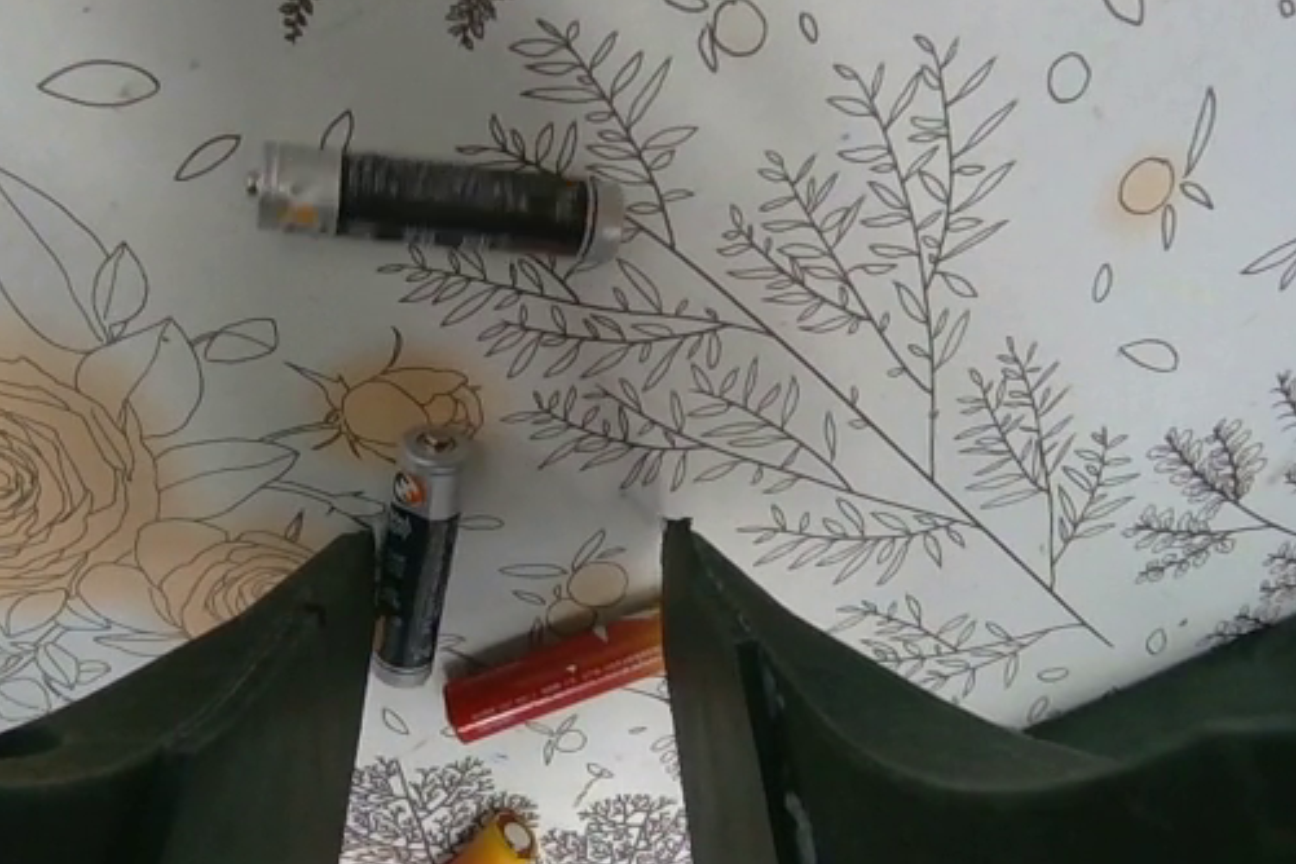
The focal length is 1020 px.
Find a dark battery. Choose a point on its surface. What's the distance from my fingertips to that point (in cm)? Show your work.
Where the fingertips would meet: at (516, 551), depth ~ 14.9 cm
Dark battery: at (309, 190), depth ~ 11.9 cm
Forward = object depth - fingertip depth = 11.9 - 14.9 = -3.0 cm
Right of the fingertips ~ -2.4 cm
Down from the fingertips ~ -4.6 cm
Straight-line distance = sqrt(forward**2 + right**2 + down**2) = sqrt((-3.0)**2 + (-2.4)**2 + (-4.6)**2) = 6.0 cm
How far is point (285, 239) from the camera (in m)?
0.124
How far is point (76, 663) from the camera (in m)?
0.154
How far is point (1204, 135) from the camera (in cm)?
13.5
